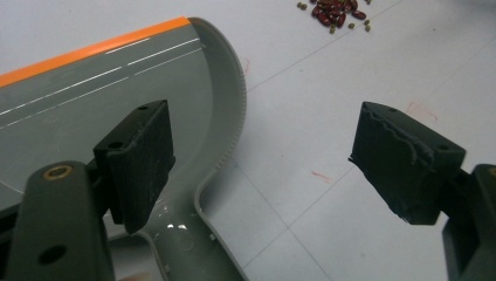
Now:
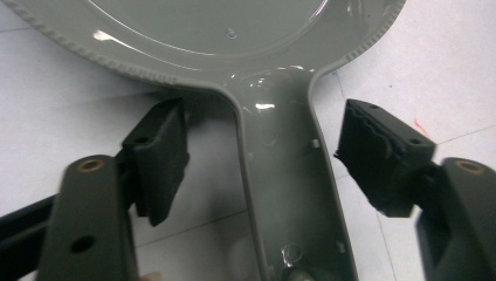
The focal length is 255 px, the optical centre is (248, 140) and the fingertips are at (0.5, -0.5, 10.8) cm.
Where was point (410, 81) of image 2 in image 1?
[296, 146]
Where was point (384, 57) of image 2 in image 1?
[268, 139]
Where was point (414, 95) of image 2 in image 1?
[303, 154]
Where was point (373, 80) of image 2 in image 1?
[267, 157]
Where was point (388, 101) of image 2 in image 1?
[286, 167]
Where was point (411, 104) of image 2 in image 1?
[304, 162]
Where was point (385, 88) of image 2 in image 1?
[279, 159]
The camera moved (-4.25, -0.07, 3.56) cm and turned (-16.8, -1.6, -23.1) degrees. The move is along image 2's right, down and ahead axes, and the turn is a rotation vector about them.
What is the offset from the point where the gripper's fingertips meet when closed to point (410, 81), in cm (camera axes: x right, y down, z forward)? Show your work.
In image 1: (296, 146)
Lens distortion: small
Without the rotation = (296, 146) rotated by (16.8, 1.6, 23.1) degrees = (313, 92)
Shift in x = 313 - 410 = -97 px
Pixels from centre = 313 - 248 = 65 px
Depth = (focal length × move right - pixels from centre × move ahead) / shift = (255 × (-4.25) - 65 × 3.56) / (-97) = (-1083.75 - 231.4) / (-97) = -1315.15 / (-97) = 13.6 cm
Right of the camera = (x - centre x) × depth / focal length = (410 - 248) × 13.6 / 255 = 8.6 cm
Down from the camera = (y - centre y) × depth / focal length = (81 - 140) × 13.6 / 255 = -3.1 cm
Offset = (right, down, depth) - fingertips = (8.6, -3.1, 13.6) - (0.5, -0.5, 10.8) = (8.1, -2.6, 2.8) cm
Between the fingers? no
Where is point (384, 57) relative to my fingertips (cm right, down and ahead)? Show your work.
In image 1: (268, 139)
Lens distortion: small
Without the rotation = (268, 139) rotated by (16.8, 1.6, 23.1) degrees = (290, 74)
Shift in x = 290 - 384 = -94 px
Pixels from centre = 290 - 248 = 42 px
Depth = (focal length × move right - pixels from centre × move ahead) / shift = (255 × (-4.25) - 42 × 3.56) / (-94) = (-1083.75 - 149.52) / (-94) = -1233.27 / (-94) = 13.1 cm
Right of the camera = (x - centre x) × depth / focal length = (384 - 248) × 13.1 / 255 = 7.0 cm
Down from the camera = (y - centre y) × depth / focal length = (57 - 140) × 13.1 / 255 = -4.3 cm
Offset = (right, down, depth) - fingertips = (7.0, -4.3, 13.1) - (0.5, -0.5, 10.8) = (6.5, -3.8, 2.3) cm
Between the fingers? no
